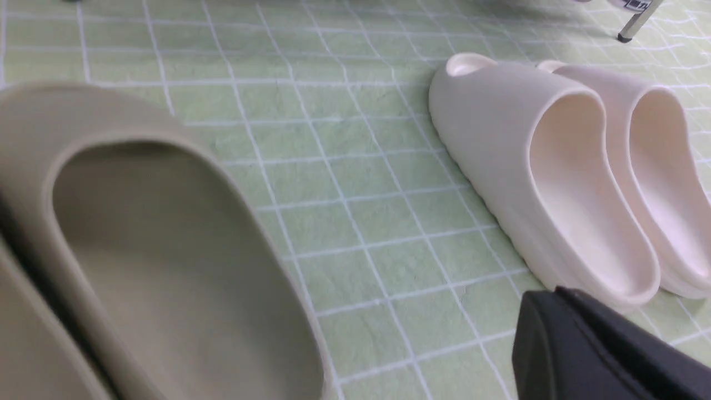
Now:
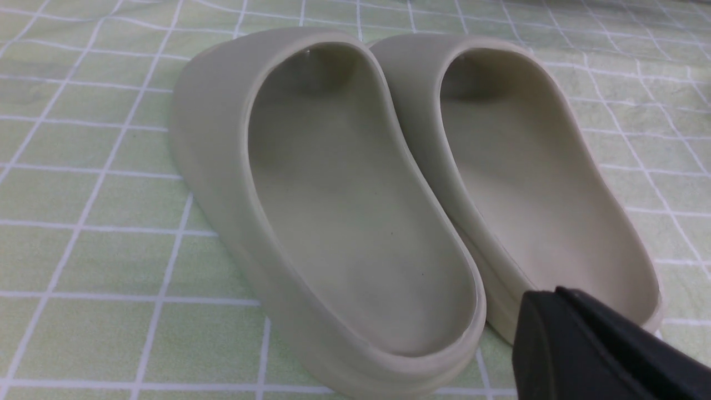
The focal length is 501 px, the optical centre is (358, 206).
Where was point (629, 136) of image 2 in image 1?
[331, 161]
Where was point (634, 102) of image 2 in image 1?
[339, 115]
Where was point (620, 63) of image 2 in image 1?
[328, 68]
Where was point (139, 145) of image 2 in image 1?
out of view
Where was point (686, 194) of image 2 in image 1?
[380, 221]
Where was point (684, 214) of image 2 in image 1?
[376, 246]
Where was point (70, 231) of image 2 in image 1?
out of view
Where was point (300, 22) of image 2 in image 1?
out of view
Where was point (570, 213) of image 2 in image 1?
[248, 296]
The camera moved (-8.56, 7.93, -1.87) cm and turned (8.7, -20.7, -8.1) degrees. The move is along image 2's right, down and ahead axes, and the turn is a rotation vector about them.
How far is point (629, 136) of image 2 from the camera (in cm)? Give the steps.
In image 1: (331, 161)
Lens distortion: small
Without the rotation = (331, 161) rotated by (-8.7, 20.7, 8.1) degrees = (518, 247)
Shift in x = 518 − 629 = -111 px
Pixels from centre = 518 − 358 = 160 px
Depth = (focal length × move right − pixels from centre × move ahead) ÷ shift = (501 × (-8.56) − 160 × (-1.87)) ÷ (-111) = (-4288.56 − (-299.2)) ÷ (-111) = -3989.36 ÷ (-111) = 35.9 cm
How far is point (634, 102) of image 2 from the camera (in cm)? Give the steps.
In image 1: (339, 115)
Lens distortion: small
Without the rotation = (339, 115) rotated by (-8.7, 20.7, 8.1) degrees = (533, 201)
Shift in x = 533 − 634 = -101 px
Pixels from centre = 533 − 358 = 175 px
Depth = (focal length × move right − pixels from centre × move ahead) ÷ shift = (501 × (-8.56) − 175 × (-1.87)) ÷ (-101) = (-4288.56 − (-327.25)) ÷ (-101) = -3961.31 ÷ (-101) = 39.2 cm
